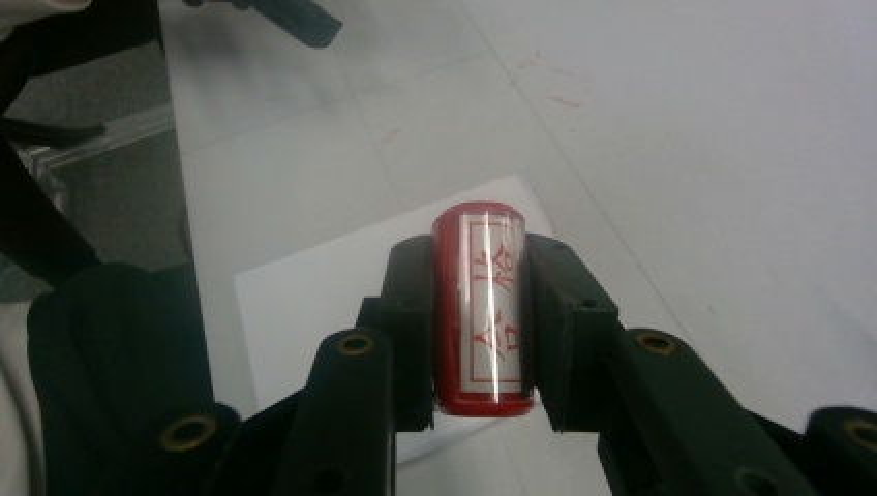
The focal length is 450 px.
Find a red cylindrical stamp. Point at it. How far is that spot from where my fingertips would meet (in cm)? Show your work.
Where the fingertips would meet: at (473, 273), depth ~ 11.2 cm
Red cylindrical stamp: at (482, 375), depth ~ 8.2 cm
Forward = object depth - fingertip depth = 8.2 - 11.2 = -3.0 cm
Right of the fingertips ~ -0.1 cm
Down from the fingertips ~ 1.7 cm
Distance = sqrt(forward**2 + right**2 + down**2) = sqrt((-3.0)**2 + (-0.1)**2 + 1.7**2) = 3.4 cm
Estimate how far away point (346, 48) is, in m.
0.290
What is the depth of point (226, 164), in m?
0.251
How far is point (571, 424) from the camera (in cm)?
7.6
